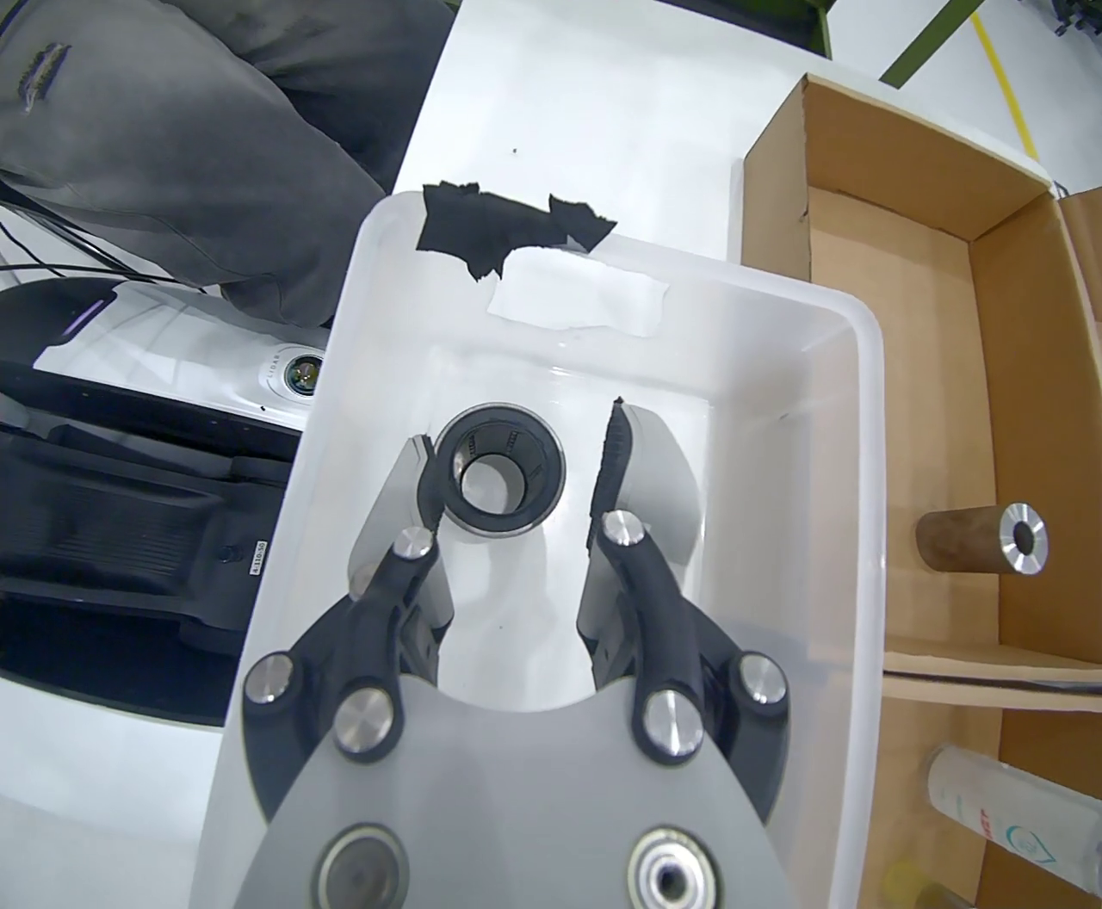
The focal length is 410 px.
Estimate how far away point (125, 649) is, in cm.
42.5
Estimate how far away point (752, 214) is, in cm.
25.5
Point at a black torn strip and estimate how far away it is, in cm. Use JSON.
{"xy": [472, 225], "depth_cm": 14.6}
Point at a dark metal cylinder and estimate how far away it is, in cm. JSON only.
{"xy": [950, 534], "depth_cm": 21.7}
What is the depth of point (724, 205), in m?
0.27
